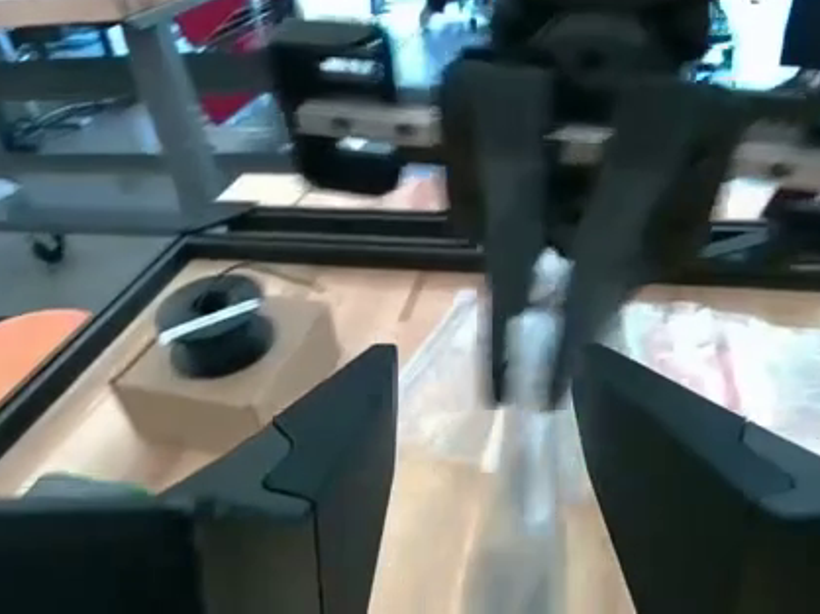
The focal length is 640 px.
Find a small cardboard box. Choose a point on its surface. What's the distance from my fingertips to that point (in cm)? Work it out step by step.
Where the fingertips would meet: pixel (492, 377), depth ≈ 11.0 cm
Small cardboard box: pixel (201, 414), depth ≈ 38.7 cm
Forward = object depth - fingertip depth = 38.7 - 11.0 = 27.7 cm
Right of the fingertips ≈ -15.2 cm
Down from the fingertips ≈ 7.2 cm
Total distance = √(forward² + right² + down²) = √(27.7² + (-15.2)² + 7.2²) = 32.4 cm
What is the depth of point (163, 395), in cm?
38.7
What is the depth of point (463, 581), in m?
0.32
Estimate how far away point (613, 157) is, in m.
0.15
